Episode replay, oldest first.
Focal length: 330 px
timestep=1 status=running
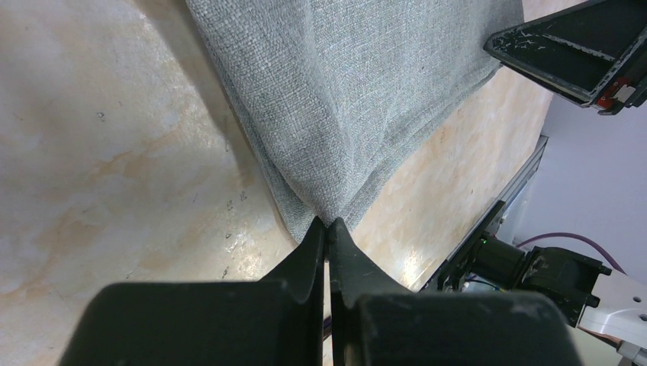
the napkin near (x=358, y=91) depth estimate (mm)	163
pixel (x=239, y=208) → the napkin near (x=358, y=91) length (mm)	81
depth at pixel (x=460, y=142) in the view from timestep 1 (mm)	308
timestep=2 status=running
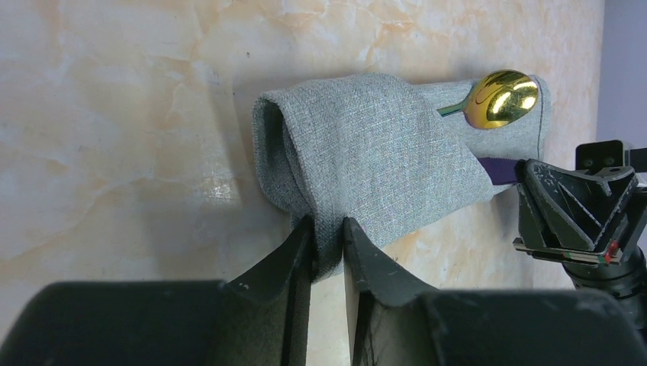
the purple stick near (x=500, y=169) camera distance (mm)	244
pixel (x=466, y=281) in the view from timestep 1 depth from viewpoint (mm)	494
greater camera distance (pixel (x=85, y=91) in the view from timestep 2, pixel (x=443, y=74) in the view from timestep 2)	pixel (x=443, y=74) in the view from timestep 2
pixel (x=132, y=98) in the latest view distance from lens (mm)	106
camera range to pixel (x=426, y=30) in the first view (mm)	186
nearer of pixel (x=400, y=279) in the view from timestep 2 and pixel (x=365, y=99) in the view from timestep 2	pixel (x=400, y=279) in the view from timestep 2
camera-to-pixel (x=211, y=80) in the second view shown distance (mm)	123
